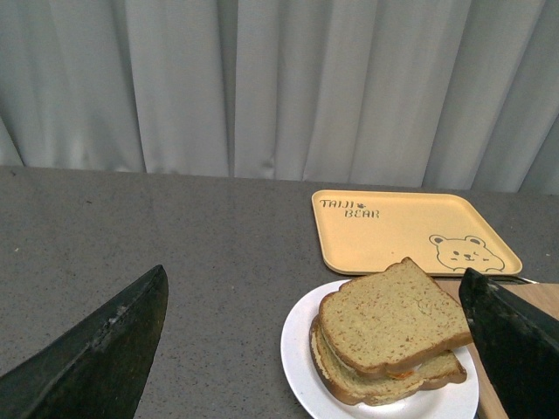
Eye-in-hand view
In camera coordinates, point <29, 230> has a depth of 553 mm.
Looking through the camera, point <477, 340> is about 91 mm away.
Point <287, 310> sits 445 mm from the camera.
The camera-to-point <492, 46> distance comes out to 596 mm.
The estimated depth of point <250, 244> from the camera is 554 mm.
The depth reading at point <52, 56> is 608 mm.
